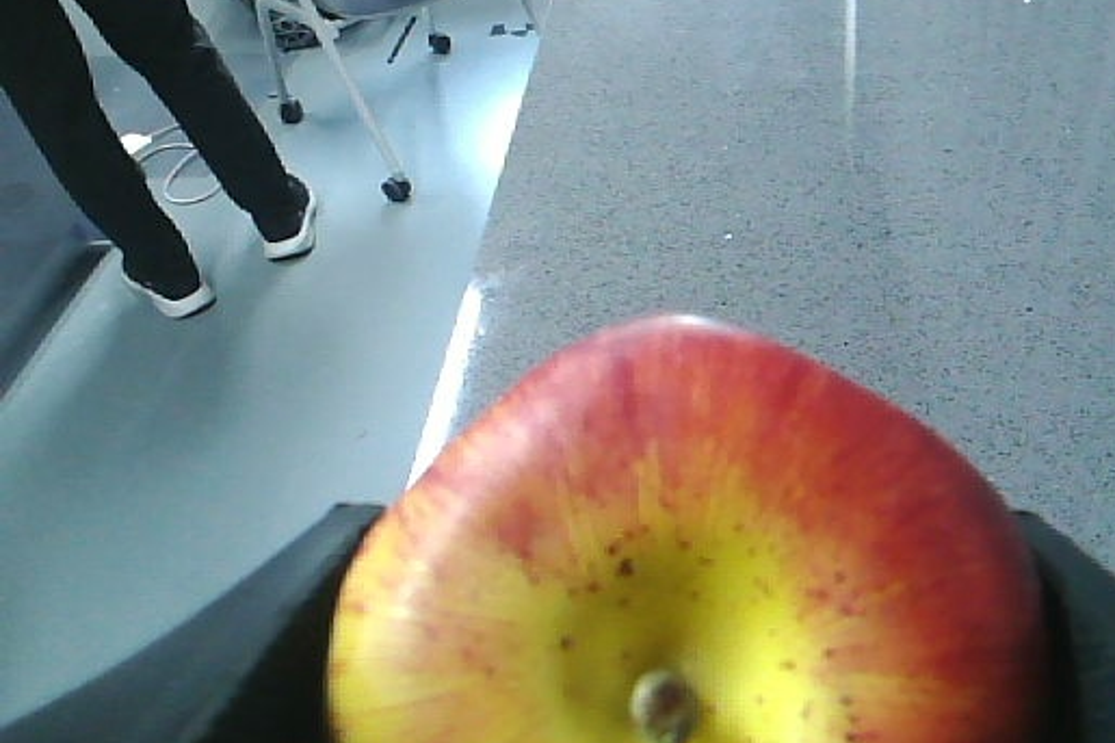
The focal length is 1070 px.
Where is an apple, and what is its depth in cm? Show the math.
Position in the image: (683, 614)
Endpoints: (340, 593), (1040, 593)
Size in the image = 1040 - 340 = 700 px
True size ~ 6.3 cm
Depth = focal length * true size / size in the image = 1070 * 6.3 / 700 = 9.6 cm
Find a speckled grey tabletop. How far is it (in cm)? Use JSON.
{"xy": [975, 157], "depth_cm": 82.7}
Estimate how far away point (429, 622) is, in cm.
9.1
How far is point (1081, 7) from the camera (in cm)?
100.3
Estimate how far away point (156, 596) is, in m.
1.642
